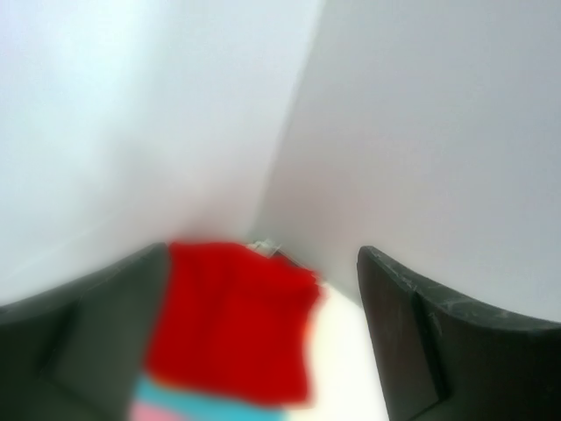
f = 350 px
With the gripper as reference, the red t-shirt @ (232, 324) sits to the left.
